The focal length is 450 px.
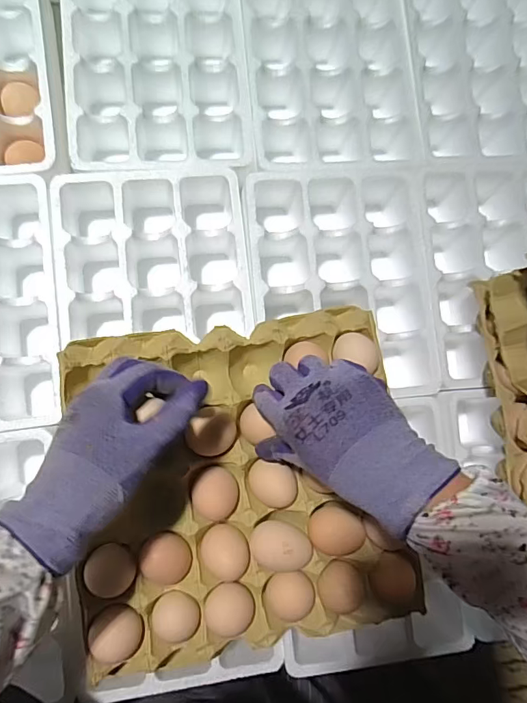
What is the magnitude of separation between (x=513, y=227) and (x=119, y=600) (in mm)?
553

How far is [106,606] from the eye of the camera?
0.365 metres

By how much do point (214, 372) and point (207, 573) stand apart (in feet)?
0.565

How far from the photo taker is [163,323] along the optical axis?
19.23 inches

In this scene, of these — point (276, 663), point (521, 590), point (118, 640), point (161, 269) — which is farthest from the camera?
point (161, 269)

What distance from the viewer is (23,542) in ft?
0.795

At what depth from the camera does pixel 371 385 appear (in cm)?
31.2

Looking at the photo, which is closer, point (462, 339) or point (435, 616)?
point (435, 616)

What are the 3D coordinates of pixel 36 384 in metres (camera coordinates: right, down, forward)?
(-0.245, 0.035, 0.472)

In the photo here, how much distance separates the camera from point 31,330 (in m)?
0.476

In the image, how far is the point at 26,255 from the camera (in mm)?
480

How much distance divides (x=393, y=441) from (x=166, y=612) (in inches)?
9.61

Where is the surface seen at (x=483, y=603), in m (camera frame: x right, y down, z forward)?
(0.128, 0.147, 0.267)

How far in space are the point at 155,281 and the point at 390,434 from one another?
1.038 feet

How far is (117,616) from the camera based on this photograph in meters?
0.365

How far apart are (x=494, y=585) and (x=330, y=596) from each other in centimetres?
16.5

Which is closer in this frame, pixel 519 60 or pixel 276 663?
pixel 276 663

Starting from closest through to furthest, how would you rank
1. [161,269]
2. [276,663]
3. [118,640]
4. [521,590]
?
1. [521,590]
2. [118,640]
3. [276,663]
4. [161,269]

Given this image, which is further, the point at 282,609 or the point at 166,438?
the point at 282,609

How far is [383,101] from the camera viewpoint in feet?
1.802

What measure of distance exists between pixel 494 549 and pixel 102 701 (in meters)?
0.356

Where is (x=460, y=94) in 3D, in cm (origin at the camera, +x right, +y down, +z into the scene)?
(22.6, -29.7, 52.6)

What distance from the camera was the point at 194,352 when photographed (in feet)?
1.321
